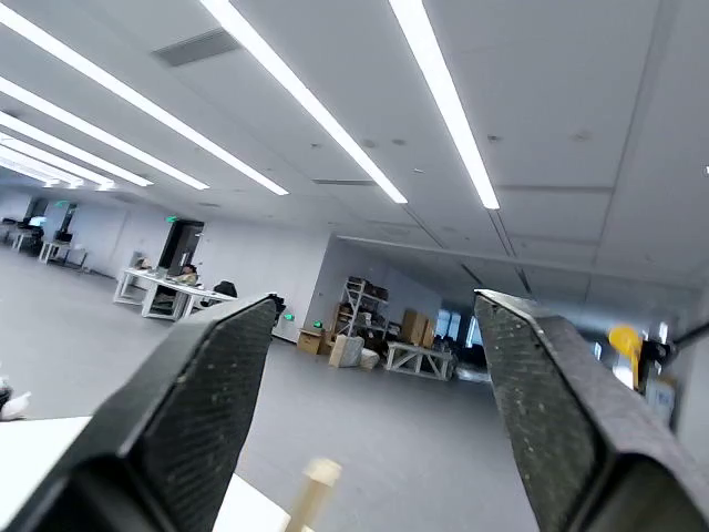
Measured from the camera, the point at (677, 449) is 47 mm away.
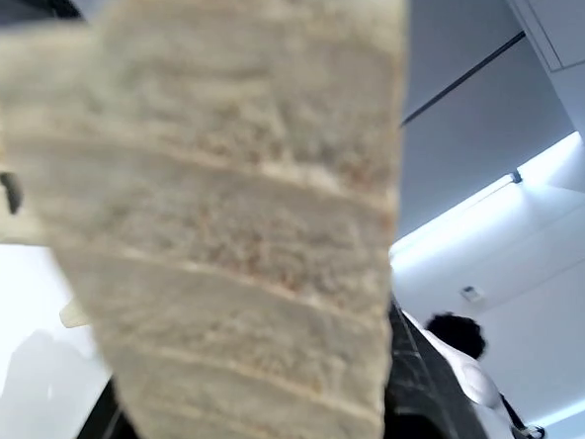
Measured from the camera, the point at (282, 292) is 50 mm away.
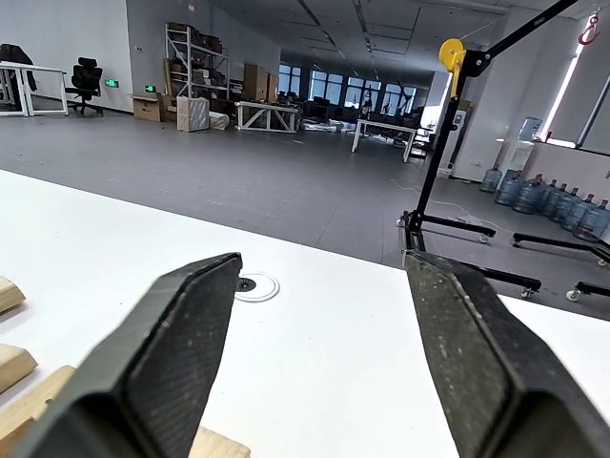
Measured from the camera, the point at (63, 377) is 185 mm away.
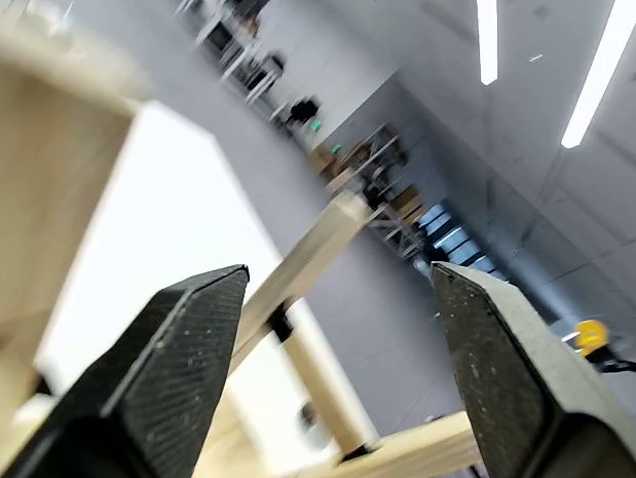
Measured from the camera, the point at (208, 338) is 76 mm away.
